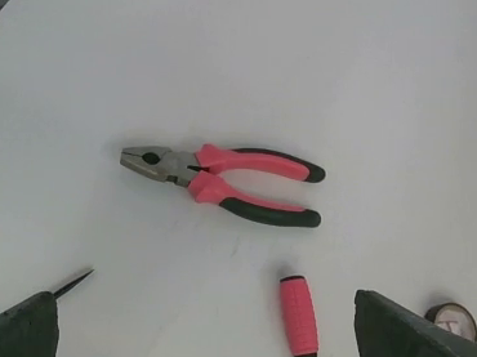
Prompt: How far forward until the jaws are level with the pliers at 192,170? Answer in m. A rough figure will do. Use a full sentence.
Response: In the pointing direction, the distance still to close between the jaws and the pliers at 192,170 is 0.20 meters.

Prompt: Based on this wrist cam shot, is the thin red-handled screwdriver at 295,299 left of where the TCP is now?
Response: No.

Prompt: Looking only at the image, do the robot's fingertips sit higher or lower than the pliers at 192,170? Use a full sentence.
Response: In the image, the robot's fingertips appear lower than the pliers at 192,170.

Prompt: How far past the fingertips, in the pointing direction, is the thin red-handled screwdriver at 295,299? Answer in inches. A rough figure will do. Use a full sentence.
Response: The fingertips would come level with the thin red-handled screwdriver at 295,299 after a forward move of 5 inches.

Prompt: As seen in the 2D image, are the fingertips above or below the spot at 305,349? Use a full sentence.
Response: The fingertips appear above the spot at 305,349 in the 2D image.

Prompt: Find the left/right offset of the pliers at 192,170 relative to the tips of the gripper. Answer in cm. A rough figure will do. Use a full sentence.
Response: The off-center distance of the pliers at 192,170 from the gripper centerline is 1 centimeter left.

